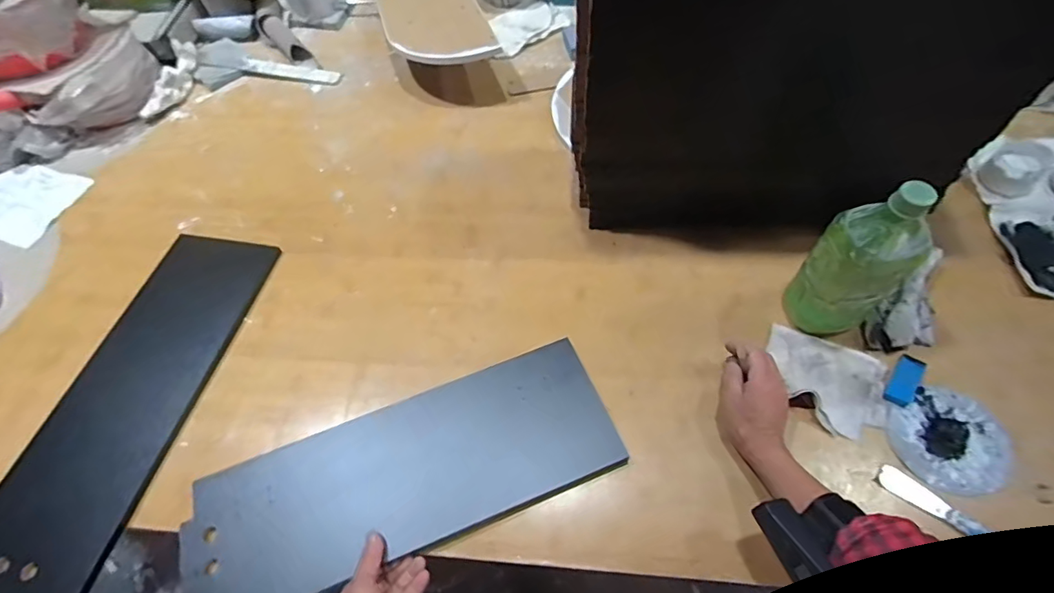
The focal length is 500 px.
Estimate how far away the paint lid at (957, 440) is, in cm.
53.9
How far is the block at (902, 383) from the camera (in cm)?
57.0
